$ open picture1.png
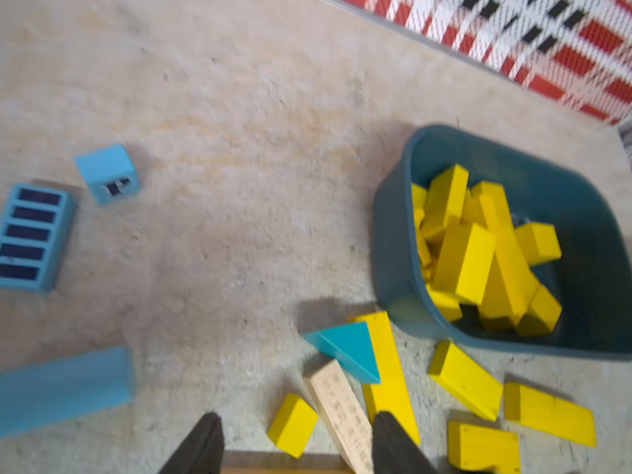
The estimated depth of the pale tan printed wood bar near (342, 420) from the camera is 199 millimetres.
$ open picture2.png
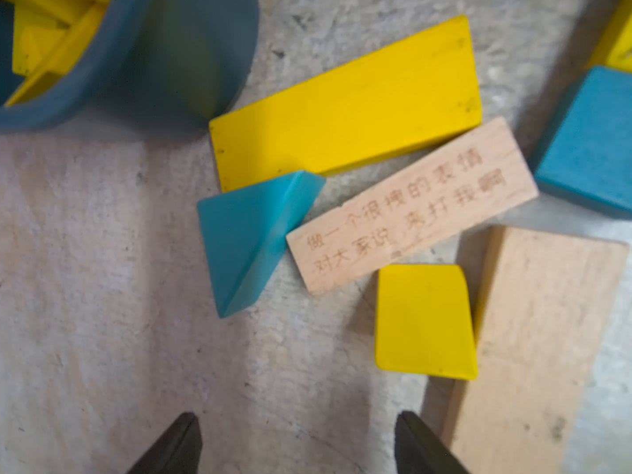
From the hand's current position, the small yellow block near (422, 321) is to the right.
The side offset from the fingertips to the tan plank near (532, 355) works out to 70 millimetres right.
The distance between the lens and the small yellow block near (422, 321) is 97 millimetres.
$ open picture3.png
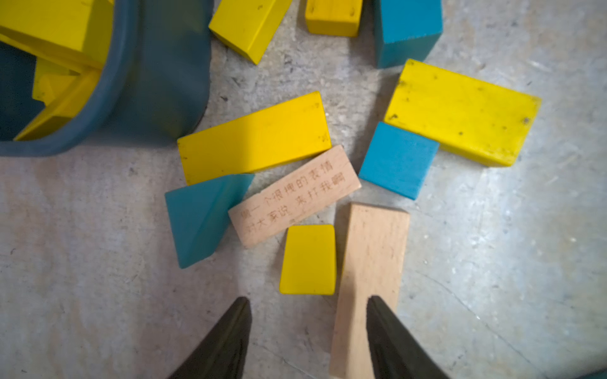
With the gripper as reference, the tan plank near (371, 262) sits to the right.
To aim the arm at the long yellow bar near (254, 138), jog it 29 millimetres left and 57 millimetres up.
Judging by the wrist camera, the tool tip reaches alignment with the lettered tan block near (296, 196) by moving up.
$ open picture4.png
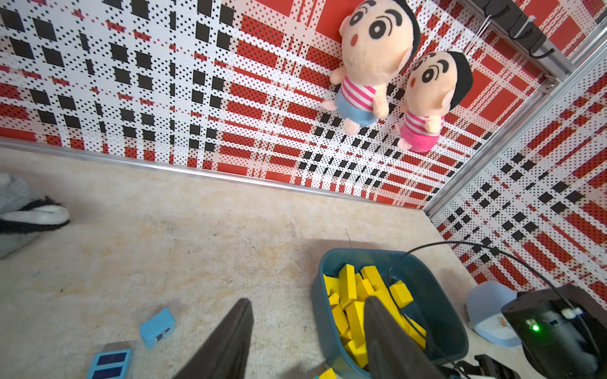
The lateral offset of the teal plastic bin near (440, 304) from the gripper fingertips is 241 millimetres right.
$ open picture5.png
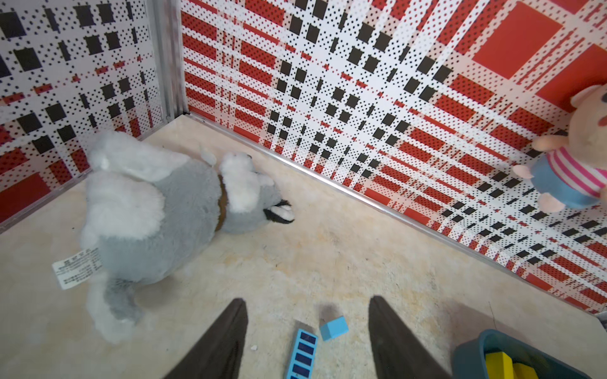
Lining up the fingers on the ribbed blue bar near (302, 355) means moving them 6 millimetres left and 204 millimetres down.
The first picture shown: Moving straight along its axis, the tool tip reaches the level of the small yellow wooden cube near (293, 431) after 57 millimetres.
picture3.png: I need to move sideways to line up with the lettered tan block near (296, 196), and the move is 6 millimetres left.
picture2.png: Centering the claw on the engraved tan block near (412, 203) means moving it 37 millimetres right and 60 millimetres up.
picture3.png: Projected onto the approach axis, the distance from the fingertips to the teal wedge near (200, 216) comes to 30 millimetres.
